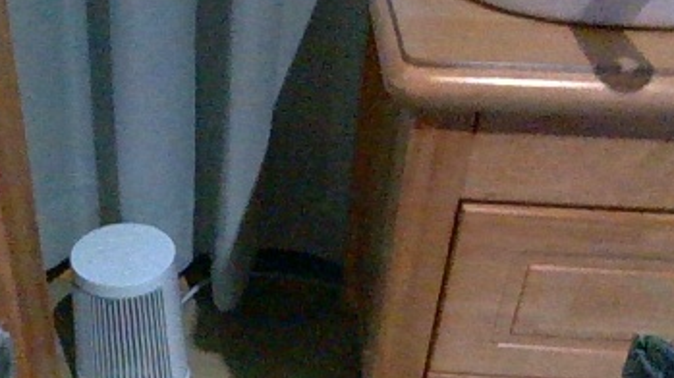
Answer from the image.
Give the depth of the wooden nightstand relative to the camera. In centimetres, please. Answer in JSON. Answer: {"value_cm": 46.9}
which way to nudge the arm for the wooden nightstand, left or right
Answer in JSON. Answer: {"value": "right"}
